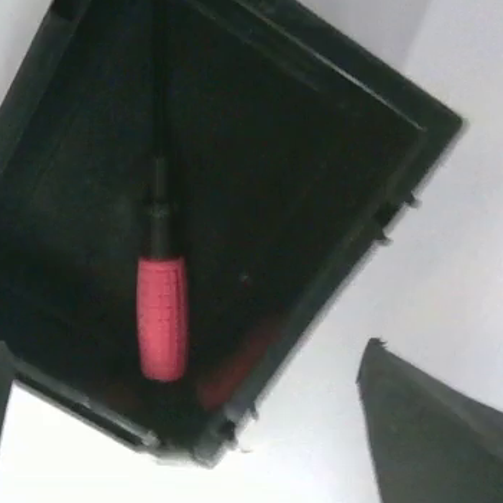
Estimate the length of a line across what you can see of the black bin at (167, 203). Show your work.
Actual size: about 11.8 cm
Edges: (4, 97), (326, 306)
Size in pixels = sqrt((326 - 4)^2 + (306 - 97)^2) = 384 px
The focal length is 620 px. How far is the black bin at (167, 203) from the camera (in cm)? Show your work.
Distance = focal length * actual size / size in pixels = 620 * 11.8 / 384 = 19.1 cm
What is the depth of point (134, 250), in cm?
26.8
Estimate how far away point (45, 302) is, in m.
0.28
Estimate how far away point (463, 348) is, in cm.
29.5
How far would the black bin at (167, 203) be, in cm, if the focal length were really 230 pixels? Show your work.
Distance = focal length * actual size / size in pixels = 230 * 11.8 / 384 = 7.1 cm
